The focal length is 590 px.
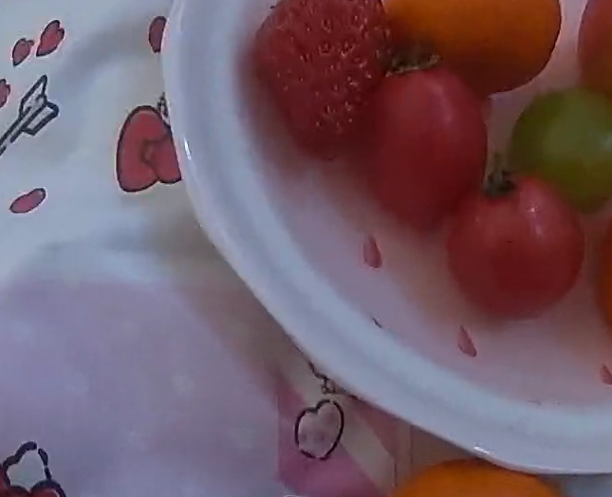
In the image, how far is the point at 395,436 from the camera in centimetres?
11.8

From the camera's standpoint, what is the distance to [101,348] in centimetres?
11.1

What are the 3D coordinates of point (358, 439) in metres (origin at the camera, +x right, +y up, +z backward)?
(0.010, -0.040, -0.118)

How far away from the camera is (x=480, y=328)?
0.424 ft

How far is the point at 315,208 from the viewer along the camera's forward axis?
0.132 metres

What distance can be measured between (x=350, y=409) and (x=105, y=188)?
0.074 m

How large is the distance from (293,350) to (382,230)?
1.44 inches

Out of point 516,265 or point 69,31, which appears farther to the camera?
point 69,31

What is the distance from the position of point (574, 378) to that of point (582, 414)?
1.4cm

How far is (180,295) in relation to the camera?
0.117 meters

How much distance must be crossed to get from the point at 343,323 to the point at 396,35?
65 millimetres

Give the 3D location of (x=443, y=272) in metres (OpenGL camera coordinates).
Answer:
(0.032, -0.006, -0.135)

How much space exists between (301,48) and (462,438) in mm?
85

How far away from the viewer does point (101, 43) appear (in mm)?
136

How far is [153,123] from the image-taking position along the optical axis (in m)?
0.133

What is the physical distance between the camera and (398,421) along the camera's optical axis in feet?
0.389

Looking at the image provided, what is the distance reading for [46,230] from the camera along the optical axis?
12.0cm

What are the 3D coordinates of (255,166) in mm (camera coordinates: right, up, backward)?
(-11, 17, -123)

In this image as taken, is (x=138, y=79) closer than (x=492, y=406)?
No

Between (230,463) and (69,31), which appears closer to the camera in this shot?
(230,463)
